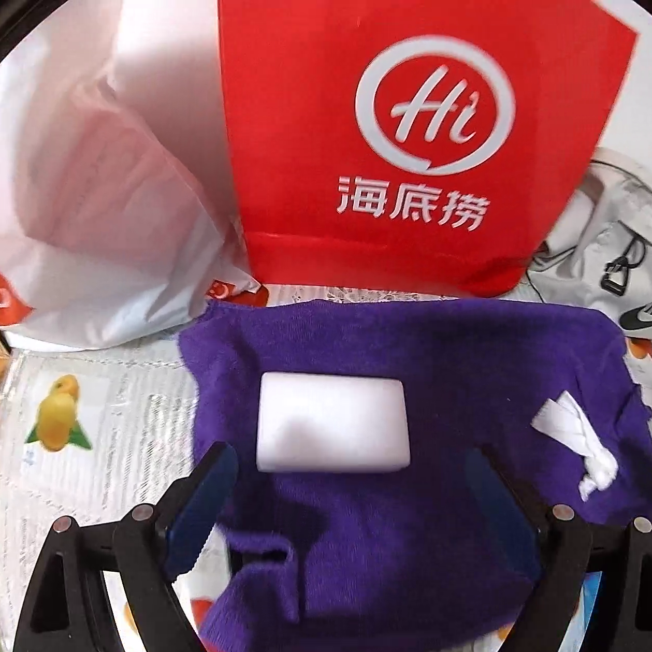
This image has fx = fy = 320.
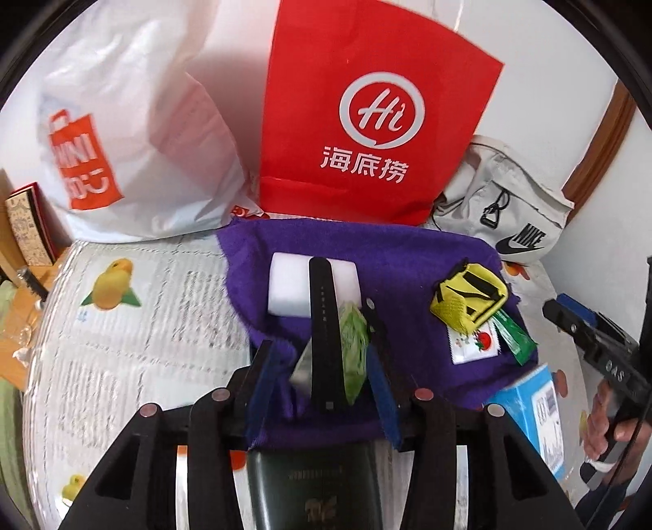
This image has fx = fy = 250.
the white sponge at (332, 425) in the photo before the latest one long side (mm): 80
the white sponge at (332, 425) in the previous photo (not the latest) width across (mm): 53
